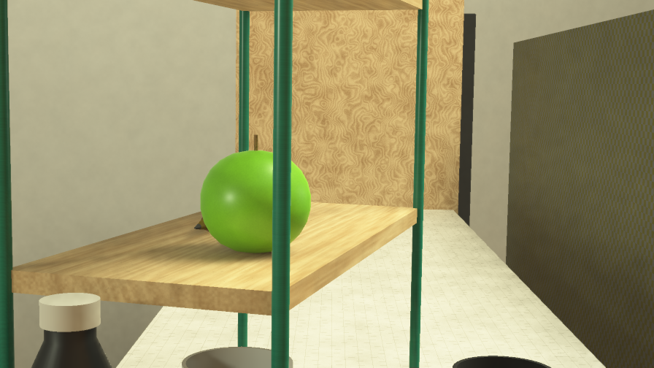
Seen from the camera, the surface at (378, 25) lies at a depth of 2318 mm.
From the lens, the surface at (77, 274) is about 524 mm away.
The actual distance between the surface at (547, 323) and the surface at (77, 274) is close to 838 mm.
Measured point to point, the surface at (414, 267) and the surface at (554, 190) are 1117 mm apart.
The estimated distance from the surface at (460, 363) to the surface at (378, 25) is 1736 mm.
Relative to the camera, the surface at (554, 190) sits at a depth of 1887 mm.
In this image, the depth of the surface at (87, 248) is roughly 607 mm.
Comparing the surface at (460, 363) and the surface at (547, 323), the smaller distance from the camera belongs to the surface at (460, 363).
